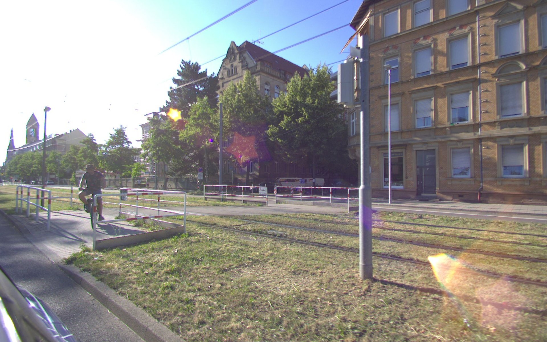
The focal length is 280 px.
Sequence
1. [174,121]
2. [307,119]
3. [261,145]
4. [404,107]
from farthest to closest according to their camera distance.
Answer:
[174,121] > [261,145] > [307,119] > [404,107]

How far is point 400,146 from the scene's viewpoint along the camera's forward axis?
71.4ft

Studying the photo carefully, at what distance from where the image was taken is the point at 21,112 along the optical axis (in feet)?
62.3

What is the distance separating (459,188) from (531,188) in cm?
357

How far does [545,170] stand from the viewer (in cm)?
1620

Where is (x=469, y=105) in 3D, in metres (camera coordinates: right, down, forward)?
(13.32, -4.15, 18.90)

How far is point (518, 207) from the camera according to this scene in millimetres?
15199

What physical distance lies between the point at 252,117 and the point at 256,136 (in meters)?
2.05

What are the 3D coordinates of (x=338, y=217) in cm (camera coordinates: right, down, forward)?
(252, 167, 1040)

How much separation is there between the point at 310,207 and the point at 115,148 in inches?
1767

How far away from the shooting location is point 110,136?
4925 centimetres

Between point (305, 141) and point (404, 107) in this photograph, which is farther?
point (305, 141)

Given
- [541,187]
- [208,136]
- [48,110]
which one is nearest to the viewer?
[48,110]

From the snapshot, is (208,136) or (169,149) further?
(169,149)

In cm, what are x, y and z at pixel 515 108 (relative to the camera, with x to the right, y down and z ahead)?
(1502, -366, 1731)

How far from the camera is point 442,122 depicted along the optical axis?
65.2ft

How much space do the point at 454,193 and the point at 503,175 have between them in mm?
2811

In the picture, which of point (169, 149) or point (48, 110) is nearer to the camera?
point (48, 110)

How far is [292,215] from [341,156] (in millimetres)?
20326

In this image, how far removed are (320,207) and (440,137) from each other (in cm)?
1174

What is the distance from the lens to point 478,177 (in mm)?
18402

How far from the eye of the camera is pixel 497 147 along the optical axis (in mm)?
17690

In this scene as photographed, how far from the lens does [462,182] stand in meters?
19.0
